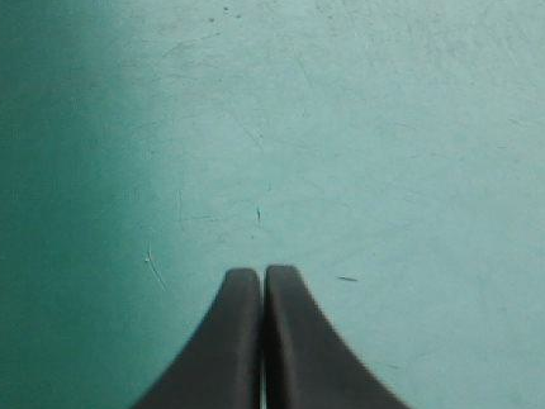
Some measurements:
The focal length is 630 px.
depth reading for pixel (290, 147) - 31 cm
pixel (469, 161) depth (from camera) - 31 cm
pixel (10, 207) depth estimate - 28 cm
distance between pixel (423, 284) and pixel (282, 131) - 10 cm
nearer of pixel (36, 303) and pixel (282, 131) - Pixel (36, 303)
